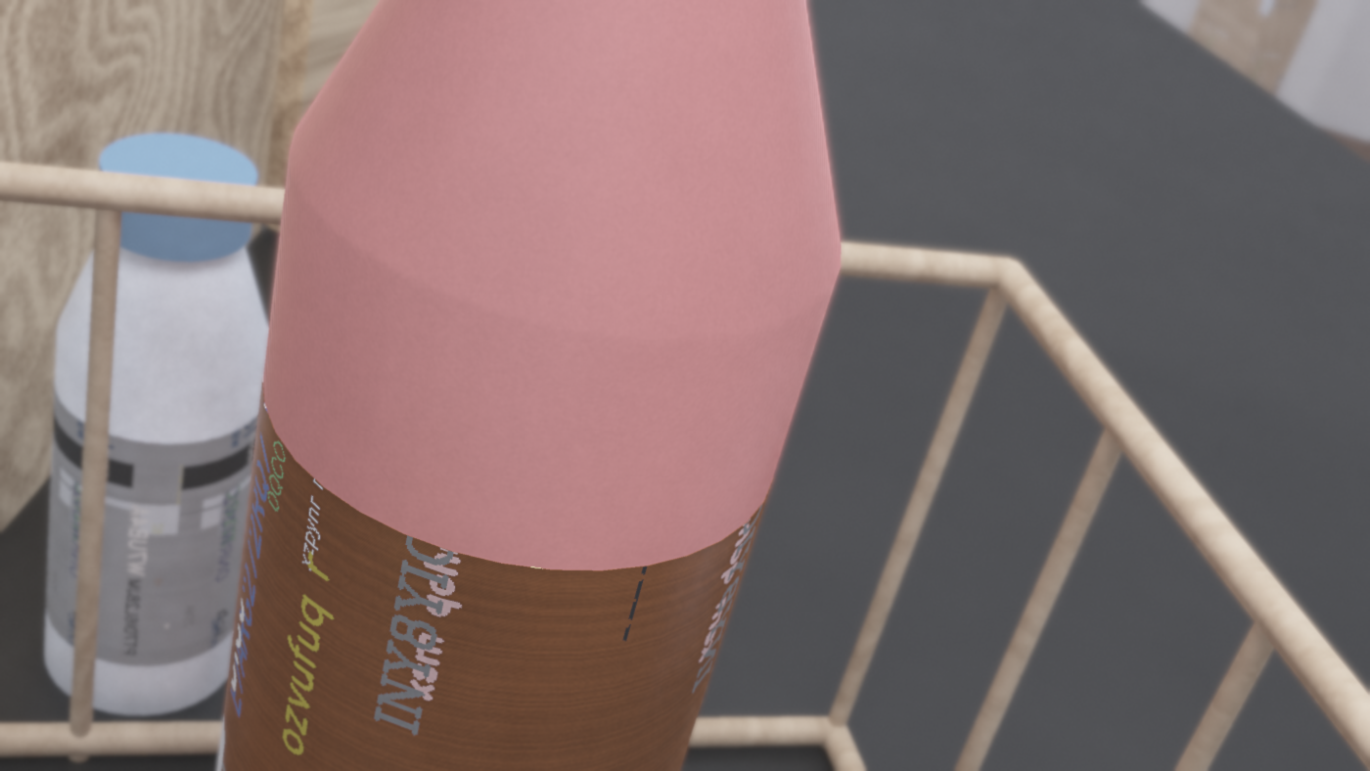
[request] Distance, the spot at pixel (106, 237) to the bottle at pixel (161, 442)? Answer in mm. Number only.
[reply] 58
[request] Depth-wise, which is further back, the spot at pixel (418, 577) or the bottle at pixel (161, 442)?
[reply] bottle at pixel (161, 442)
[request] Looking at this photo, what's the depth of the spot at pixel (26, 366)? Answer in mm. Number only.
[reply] 401
